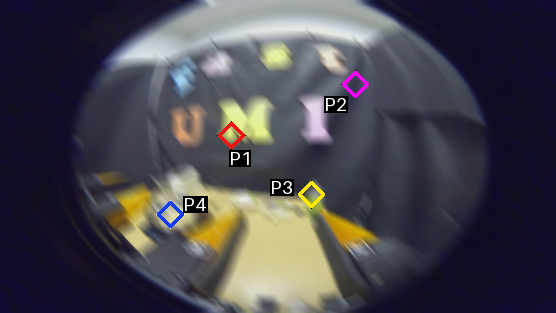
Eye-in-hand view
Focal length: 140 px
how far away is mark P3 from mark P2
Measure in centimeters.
Somewhere around 86.3 cm.
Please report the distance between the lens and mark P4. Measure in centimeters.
Maybe 48.1 cm.
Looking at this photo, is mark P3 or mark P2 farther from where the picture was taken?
Mark P2 is deeper.
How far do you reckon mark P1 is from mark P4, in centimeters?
About 70.6 cm apart.
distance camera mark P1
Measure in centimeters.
The camera is 94.0 cm from mark P1.
